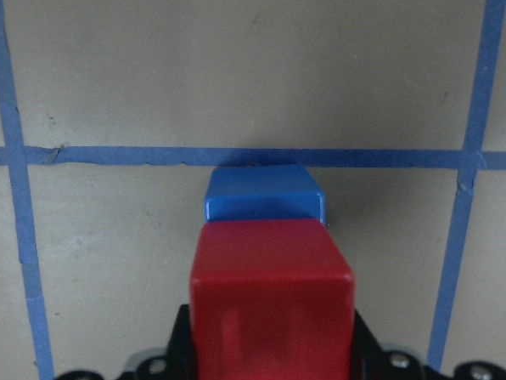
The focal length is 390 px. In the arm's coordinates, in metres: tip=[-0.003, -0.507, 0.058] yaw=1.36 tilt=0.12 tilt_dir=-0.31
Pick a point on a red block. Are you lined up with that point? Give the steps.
Red block: pixel (272, 283)
Going straight down, the gripper lands at: (266, 326)
Error right in the image ≈ 0.000 m
Error up in the image ≈ 0.036 m
Image right, in the arm's axes = (cos(yaw), sin(yaw)) = (cos(1.36), sin(1.36)) = (0.209, 0.978)
Image up, in the arm's axes = (-sin(yaw), cos(yaw)) = (-0.978, 0.209)
Move = error right * image right + error up * image up = 0.000 * (0.209, 0.978) + 0.036 * (-0.978, 0.209) = (-0.035, 0.008) m
Target = tip + move = (-0.003, -0.507) + (-0.035, 0.008) = (-0.038, -0.499) m
Distance to move = sqrt((-0.035)^2 + 0.008^2) = 0.036 m
Lined up (within 0.02 m)? 0.036 >= 0.02, so no
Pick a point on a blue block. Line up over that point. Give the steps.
Blue block: pixel (282, 190)
Going straight down, the gripper lands at: (266, 326)
Error right in the image ≈ 0.008 m
Error up in the image ≈ 0.054 m
Image right, in the arm's axes = (cos(yaw), sin(yaw)) = (cos(1.36), sin(1.36)) = (0.209, 0.978)
Image up, in the arm's axes = (-sin(yaw), cos(yaw)) = (-0.978, 0.209)
Move = error right * image right + error up * image up = 0.008 * (0.209, 0.978) + 0.054 * (-0.978, 0.209) = (-0.051, 0.019) m
Target = tip + move = (-0.003, -0.507) + (-0.051, 0.019) = (-0.054, -0.488) m
Distance to move = sqrt((-0.051)^2 + 0.019^2) = 0.054 m
Lined up to begin with (within 0.02 m)? 0.054 >= 0.02, so no
